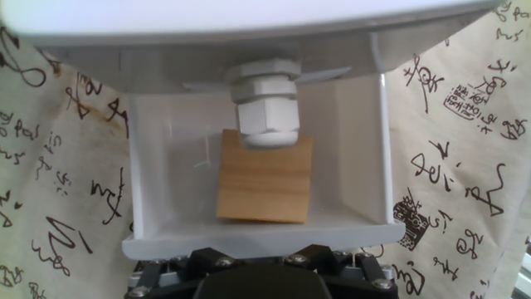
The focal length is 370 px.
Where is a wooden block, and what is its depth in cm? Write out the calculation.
Position in the image: (264, 175)
Edge pixels: (220, 173), (309, 179)
Span in the image = √((309 - 220)² + (179 - 173)²) = 89 px
True span ≈ 5.7 cm
Distance = focal length · true span / span in the image = 370 · 5.7 / 89 = 23.7 cm
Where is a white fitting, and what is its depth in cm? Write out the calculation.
Position in the image: (260, 79)
Edge pixels: (262, 60), (267, 147)
Span in the image = √((267 - 262)² + (147 - 60)²) = 87 px
True span ≈ 3.4 cm
Distance = focal length · true span / span in the image = 370 · 3.4 / 87 = 14.5 cm
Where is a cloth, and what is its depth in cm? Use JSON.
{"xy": [460, 103], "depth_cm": 32.8}
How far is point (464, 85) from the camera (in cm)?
32.9
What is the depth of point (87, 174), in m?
0.305
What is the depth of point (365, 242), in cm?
20.7
